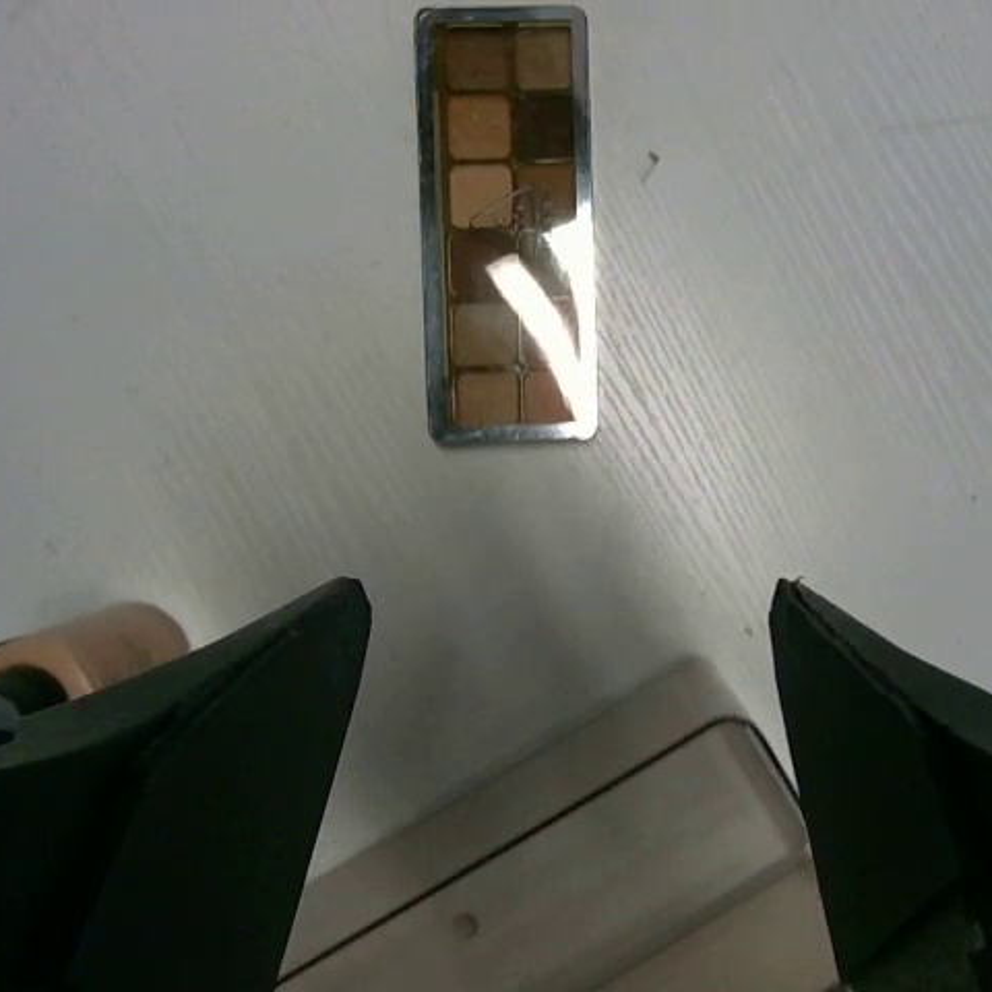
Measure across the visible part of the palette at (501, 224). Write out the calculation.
True size ≈ 5.2 cm
Opposite edges: (425, 227), (592, 222)
Apparent size = √((592 − 425)² + (227 − 222)²) = 167 px
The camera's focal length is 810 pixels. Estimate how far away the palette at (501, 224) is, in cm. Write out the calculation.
Distance from the camera = focal length × true size ÷ apparent size = 810 × 5.2 ÷ 167 = 25.2 cm
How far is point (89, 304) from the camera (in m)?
0.248
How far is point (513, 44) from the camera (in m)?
0.247
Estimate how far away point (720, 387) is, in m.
0.258
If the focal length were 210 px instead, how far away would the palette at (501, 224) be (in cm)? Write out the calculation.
Distance from the camera = focal length × true size ÷ apparent size = 210 × 5.2 ÷ 167 = 6.5 cm
